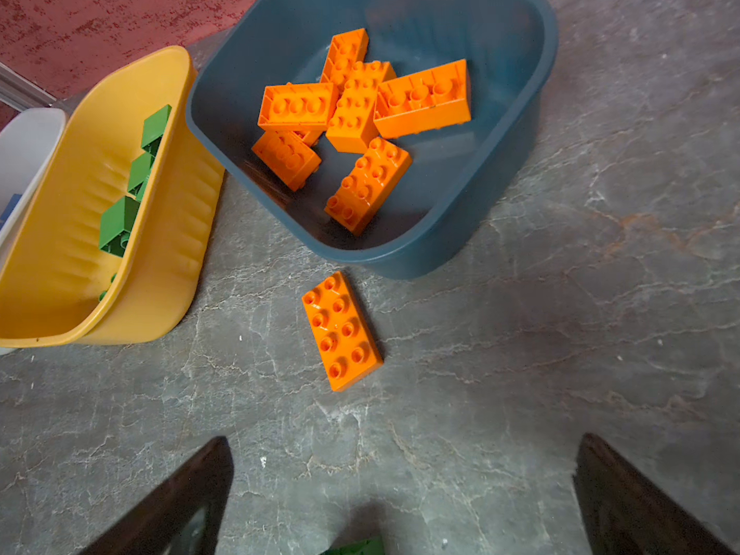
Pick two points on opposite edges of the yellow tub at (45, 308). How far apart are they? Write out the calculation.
Real size ≈ 20.9 cm
Edges: (73, 341), (191, 62)
Size in the image = √((191 − 73)² + (341 − 62)²) = 303 px
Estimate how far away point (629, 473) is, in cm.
7.6
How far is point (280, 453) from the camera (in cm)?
21.3
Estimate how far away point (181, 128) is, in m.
0.268
